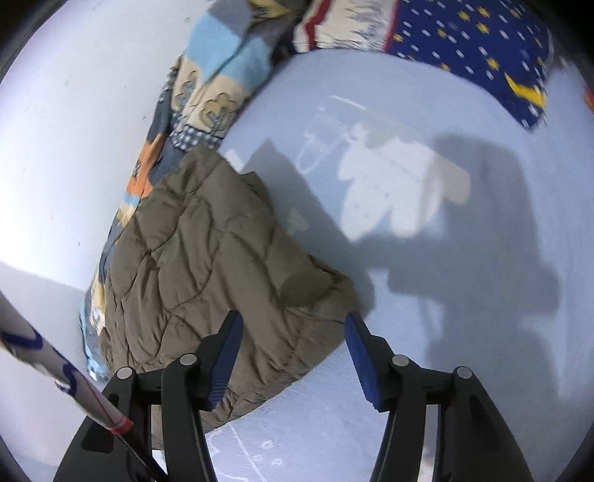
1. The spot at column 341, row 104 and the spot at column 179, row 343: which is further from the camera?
spot at column 341, row 104
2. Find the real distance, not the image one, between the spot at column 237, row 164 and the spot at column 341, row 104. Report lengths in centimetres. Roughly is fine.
21
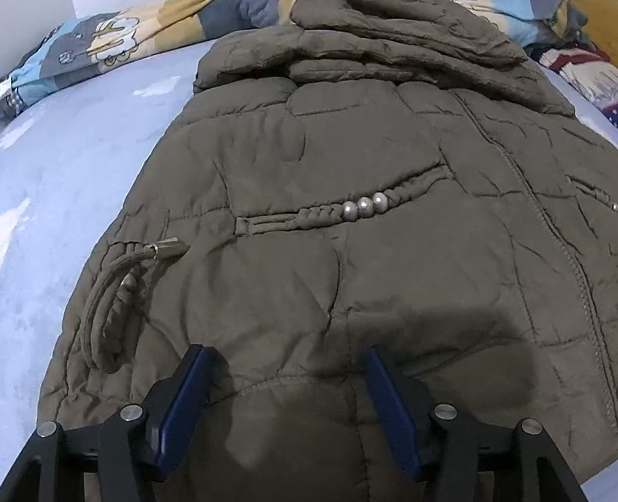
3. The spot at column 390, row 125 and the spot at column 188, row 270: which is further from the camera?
spot at column 390, row 125
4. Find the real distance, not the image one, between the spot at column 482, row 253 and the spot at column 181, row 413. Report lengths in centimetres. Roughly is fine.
15
